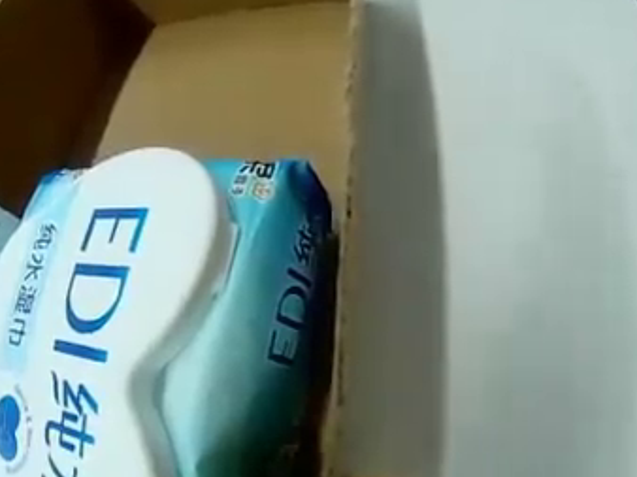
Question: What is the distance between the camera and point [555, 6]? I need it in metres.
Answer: 0.191 m.

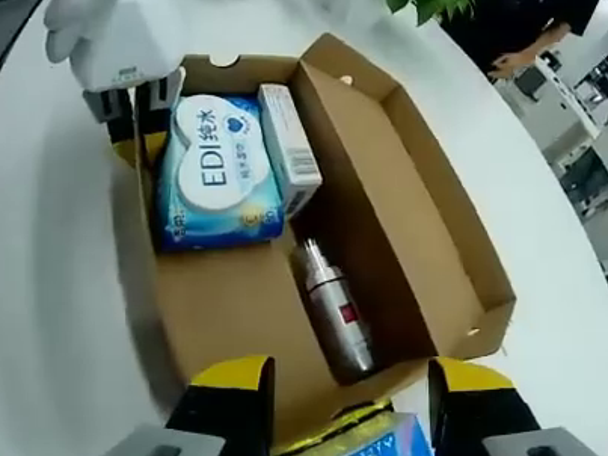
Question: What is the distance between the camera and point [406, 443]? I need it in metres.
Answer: 0.178 m.

